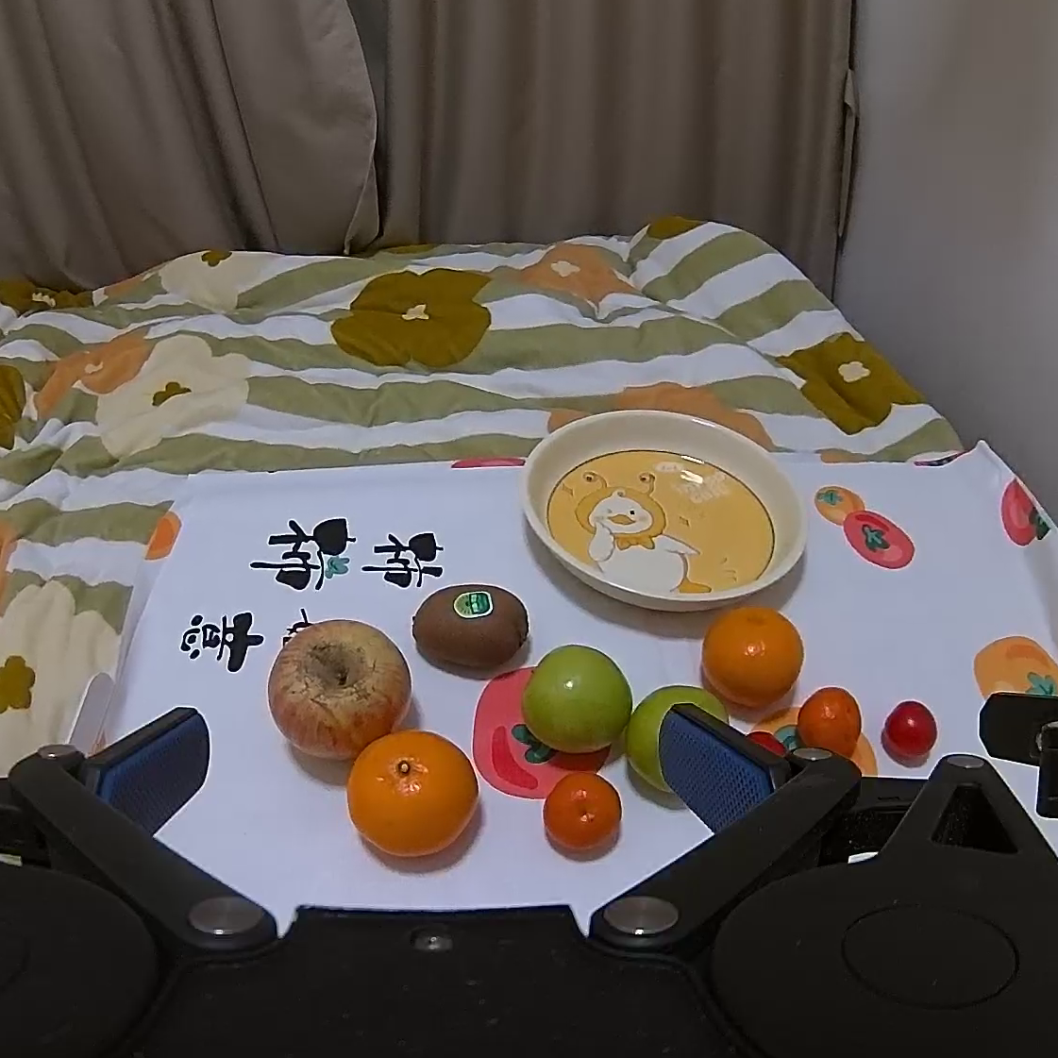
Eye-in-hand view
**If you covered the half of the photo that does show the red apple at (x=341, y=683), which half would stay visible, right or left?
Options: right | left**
right

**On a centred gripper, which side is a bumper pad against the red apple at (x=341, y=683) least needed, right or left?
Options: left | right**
right

